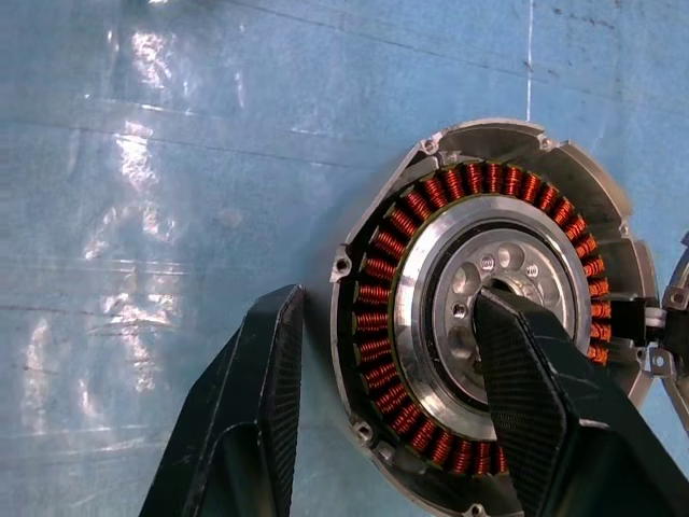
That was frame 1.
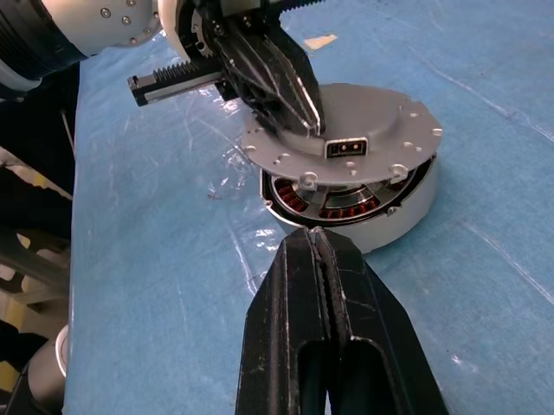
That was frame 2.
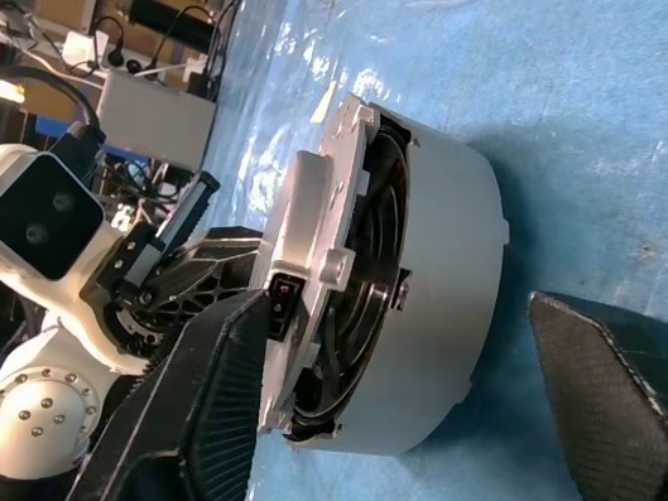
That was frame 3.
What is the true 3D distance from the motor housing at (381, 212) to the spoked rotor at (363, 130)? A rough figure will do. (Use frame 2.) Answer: 0.04 meters
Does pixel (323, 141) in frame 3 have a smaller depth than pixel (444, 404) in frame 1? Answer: No
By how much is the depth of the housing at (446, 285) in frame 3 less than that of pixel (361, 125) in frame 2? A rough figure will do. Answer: 0.04 meters
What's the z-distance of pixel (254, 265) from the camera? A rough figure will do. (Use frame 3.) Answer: 0.15 meters
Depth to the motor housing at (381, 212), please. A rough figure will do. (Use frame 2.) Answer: 0.15 meters
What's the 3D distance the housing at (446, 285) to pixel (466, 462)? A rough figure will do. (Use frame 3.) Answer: 0.04 meters
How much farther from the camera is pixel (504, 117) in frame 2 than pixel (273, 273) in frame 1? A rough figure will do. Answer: 0.08 meters
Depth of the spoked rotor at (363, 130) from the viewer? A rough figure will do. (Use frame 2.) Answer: 0.14 meters
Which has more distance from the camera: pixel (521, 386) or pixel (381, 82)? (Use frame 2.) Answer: Pixel (381, 82)
